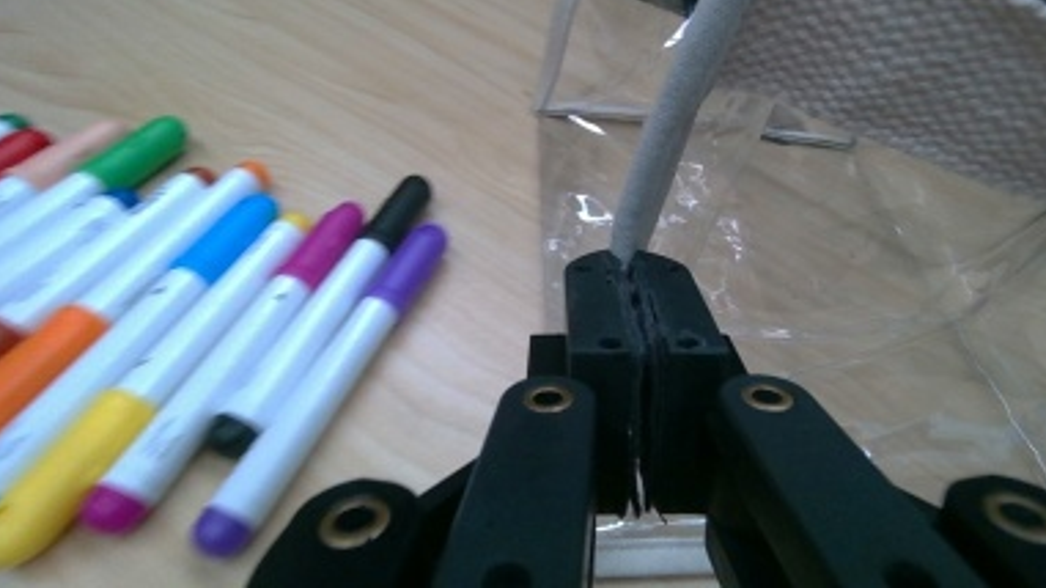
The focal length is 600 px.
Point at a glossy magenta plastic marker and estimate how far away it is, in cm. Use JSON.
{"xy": [144, 473], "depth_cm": 16.1}
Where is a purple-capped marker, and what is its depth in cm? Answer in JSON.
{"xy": [248, 495], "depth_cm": 16.2}
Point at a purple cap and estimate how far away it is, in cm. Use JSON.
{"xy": [308, 265], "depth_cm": 21.8}
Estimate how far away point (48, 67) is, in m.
0.29
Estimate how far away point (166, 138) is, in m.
0.25
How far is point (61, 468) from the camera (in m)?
0.16
